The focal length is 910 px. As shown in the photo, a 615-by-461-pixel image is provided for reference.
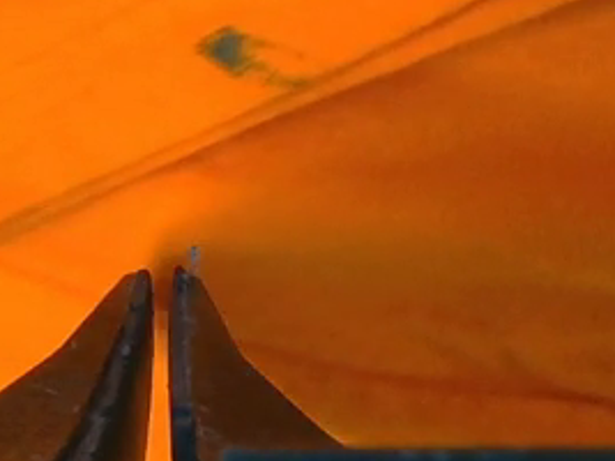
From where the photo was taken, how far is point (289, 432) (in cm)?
8.5

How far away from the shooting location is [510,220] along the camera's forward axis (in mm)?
147

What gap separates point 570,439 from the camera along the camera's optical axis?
162 millimetres

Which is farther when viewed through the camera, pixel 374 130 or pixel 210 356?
pixel 374 130

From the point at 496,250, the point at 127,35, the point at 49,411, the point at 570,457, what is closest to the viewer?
the point at 570,457

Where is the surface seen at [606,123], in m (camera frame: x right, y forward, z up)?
(0.045, 0.143, 0.016)

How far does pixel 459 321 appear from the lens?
0.513 ft

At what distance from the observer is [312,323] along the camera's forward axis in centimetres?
16.2

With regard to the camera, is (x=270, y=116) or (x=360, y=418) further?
(x=360, y=418)

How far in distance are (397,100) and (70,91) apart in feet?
0.166

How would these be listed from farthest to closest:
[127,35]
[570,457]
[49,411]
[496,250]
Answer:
[496,250], [127,35], [49,411], [570,457]

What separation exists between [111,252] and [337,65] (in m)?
0.059

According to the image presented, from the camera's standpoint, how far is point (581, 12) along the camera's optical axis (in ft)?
0.439

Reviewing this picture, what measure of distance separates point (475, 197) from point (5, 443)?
9.0cm

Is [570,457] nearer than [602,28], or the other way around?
[570,457]

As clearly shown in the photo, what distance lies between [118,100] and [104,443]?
5.4 centimetres

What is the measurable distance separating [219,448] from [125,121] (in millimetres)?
67

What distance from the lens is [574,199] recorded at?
146 millimetres

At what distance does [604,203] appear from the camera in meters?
0.145

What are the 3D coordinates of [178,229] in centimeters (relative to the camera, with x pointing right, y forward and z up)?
(-2.3, 15.9, 0.0)

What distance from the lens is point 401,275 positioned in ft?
0.503

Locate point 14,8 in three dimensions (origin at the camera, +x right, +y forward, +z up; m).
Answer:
(-0.043, 0.129, 0.033)
